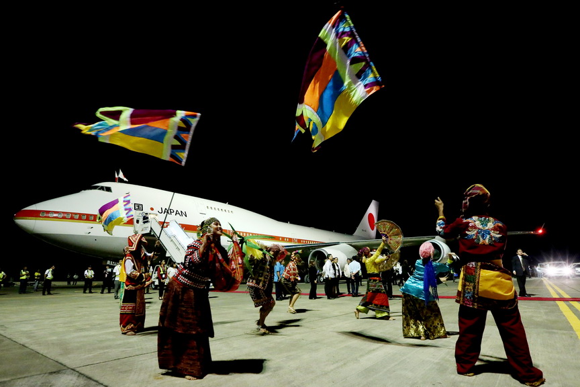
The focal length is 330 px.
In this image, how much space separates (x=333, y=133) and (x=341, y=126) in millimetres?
145

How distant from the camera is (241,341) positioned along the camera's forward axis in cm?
483

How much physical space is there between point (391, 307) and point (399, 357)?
18.7ft

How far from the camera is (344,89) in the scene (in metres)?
4.66

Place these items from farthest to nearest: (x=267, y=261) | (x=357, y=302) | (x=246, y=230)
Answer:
(x=246, y=230), (x=357, y=302), (x=267, y=261)

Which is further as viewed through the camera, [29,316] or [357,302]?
[357,302]

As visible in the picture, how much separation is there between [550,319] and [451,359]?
4226mm

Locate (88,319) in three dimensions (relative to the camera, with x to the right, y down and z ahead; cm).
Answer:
(-436, 272, 711)

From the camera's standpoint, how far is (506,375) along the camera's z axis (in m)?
3.13

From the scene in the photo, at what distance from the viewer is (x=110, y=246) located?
14.7 m

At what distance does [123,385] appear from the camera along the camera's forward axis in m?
2.92

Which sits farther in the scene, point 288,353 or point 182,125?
point 182,125

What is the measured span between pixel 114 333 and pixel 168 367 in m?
3.06

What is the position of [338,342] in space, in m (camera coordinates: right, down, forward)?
(0.69, 2.11, 4.68)

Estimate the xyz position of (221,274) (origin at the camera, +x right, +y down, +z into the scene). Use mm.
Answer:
(-734, 862, 3510)

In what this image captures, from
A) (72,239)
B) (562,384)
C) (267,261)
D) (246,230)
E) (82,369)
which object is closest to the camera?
(562,384)

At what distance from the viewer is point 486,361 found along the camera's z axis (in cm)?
364

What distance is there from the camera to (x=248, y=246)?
4738 millimetres

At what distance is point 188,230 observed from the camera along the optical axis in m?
17.3

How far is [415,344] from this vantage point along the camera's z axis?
14.8ft

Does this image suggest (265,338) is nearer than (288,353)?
No

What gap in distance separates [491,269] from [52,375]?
172 inches

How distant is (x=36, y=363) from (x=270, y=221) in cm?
2087
